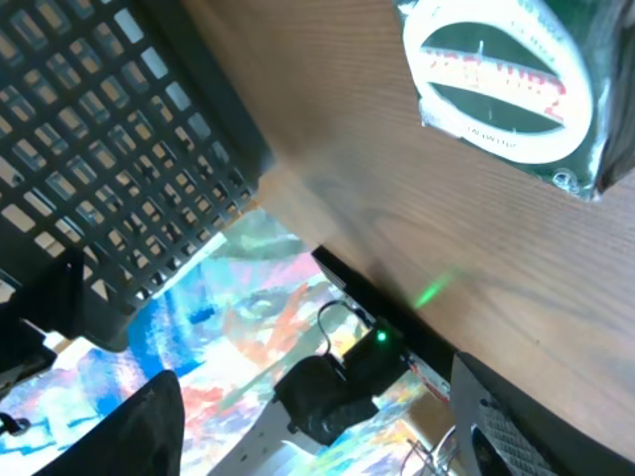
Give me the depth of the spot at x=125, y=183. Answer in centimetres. Around 41.1 cm
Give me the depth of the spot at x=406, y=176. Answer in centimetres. Around 25.3 cm
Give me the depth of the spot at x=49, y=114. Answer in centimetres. Around 35.1 cm
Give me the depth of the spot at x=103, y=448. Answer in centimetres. Around 6.1 cm
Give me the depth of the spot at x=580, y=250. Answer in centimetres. Around 17.2 cm
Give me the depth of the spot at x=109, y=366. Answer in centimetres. Around 94.1 cm
